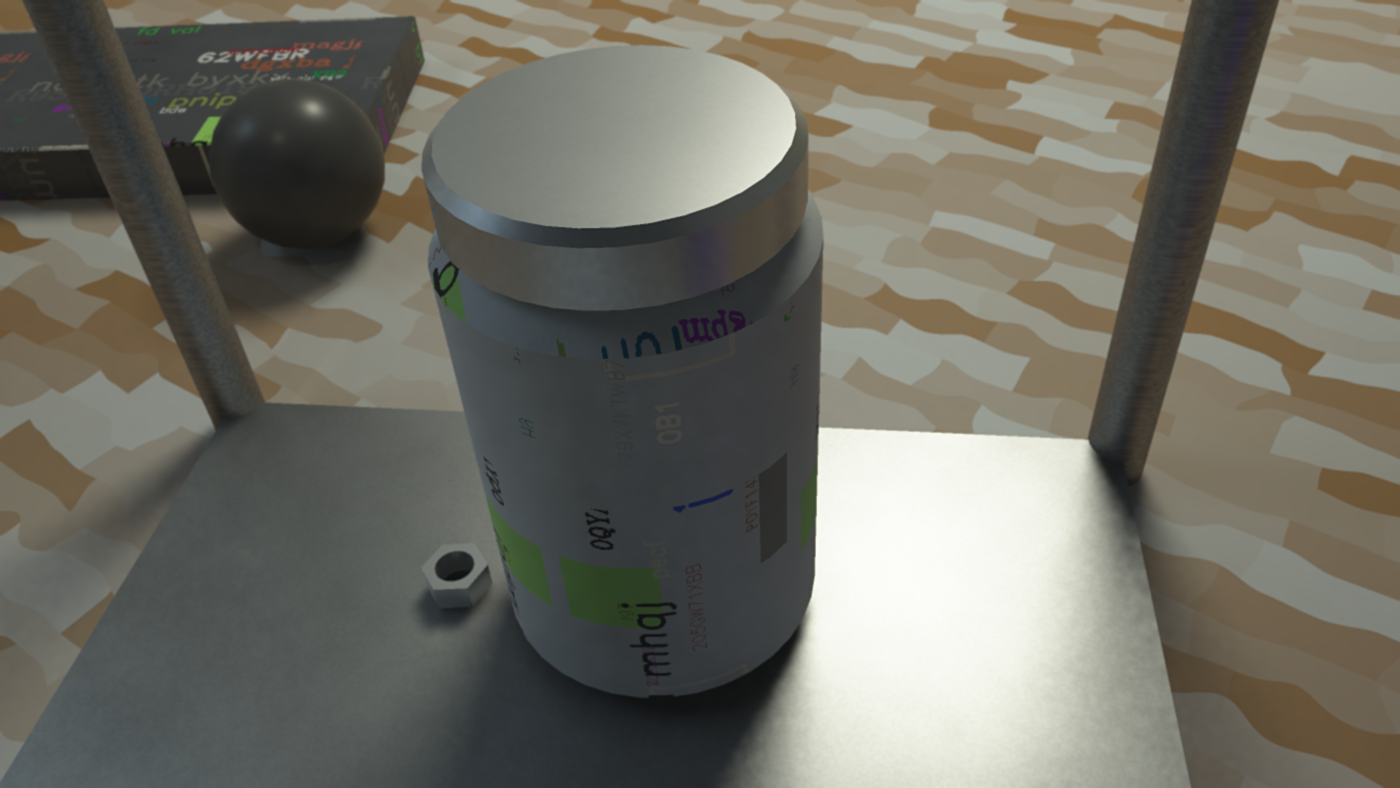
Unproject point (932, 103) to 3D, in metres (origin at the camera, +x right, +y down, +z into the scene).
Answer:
(0.086, -0.108, 0.435)

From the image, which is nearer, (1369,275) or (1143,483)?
(1143,483)

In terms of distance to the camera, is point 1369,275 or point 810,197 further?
point 1369,275

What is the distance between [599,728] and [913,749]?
6.2 cm

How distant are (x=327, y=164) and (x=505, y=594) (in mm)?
160

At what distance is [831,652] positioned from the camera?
244 millimetres

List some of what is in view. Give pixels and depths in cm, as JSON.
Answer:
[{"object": "nut", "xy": [451, 564], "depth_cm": 26.4}]

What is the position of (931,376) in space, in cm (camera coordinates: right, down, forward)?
(6.4, -0.5, 32.1)

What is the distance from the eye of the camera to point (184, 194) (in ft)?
1.352

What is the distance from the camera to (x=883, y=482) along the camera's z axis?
0.280 m

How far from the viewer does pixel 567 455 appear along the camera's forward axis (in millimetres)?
188

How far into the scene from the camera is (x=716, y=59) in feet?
0.656

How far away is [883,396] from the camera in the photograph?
316 mm

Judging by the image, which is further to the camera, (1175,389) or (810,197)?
(1175,389)

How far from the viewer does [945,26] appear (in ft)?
1.583

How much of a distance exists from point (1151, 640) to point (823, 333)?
0.428 ft

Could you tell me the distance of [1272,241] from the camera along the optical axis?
1.180 feet

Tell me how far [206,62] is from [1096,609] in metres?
0.377
